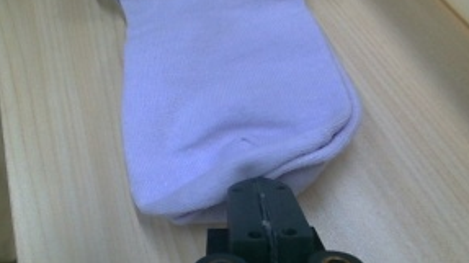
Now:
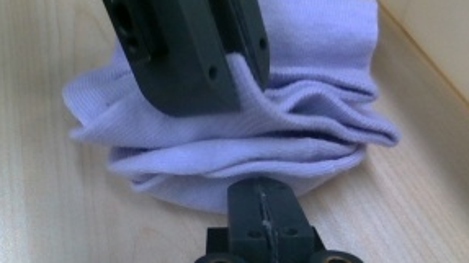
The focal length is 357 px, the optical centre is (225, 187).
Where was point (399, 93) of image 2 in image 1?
[396, 11]
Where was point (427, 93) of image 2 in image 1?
[422, 9]
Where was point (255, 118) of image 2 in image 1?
moved
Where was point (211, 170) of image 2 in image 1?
moved
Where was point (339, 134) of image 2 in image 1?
moved
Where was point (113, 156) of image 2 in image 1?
moved
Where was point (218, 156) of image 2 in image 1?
moved
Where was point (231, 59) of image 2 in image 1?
moved
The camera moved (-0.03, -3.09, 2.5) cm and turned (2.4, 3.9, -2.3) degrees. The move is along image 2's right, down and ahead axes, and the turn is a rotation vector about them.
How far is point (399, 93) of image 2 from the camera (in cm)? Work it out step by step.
In image 1: (396, 11)
Lens distortion: small
Without the rotation = (396, 11) rotated by (-2.4, -3.9, 2.3) degrees = (370, 40)
Disparity in y = 40 − 93 = -53 px
Pixels from centre = 40 − 187 = -147 px
Depth = (focal length × move down − pixels from centre × move ahead) / disparity = (357 × (-3.09) − (-147) × 2.5) / (-53) = (-1103.13 − (-367.5)) / (-53) = -735.63 / (-53) = 13.9 cm
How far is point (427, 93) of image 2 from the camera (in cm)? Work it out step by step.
In image 1: (422, 9)
Lens distortion: small
Without the rotation = (422, 9) rotated by (-2.4, -3.9, 2.3) degrees = (394, 40)
Disparity in y = 40 − 93 = -53 px
Pixels from centre = 40 − 187 = -147 px
Depth = (focal length × move down − pixels from centre × move ahead) / disparity = (357 × (-3.09) − (-147) × 2.5) / (-53) = (-1103.13 − (-367.5)) / (-53) = -735.63 / (-53) = 13.9 cm
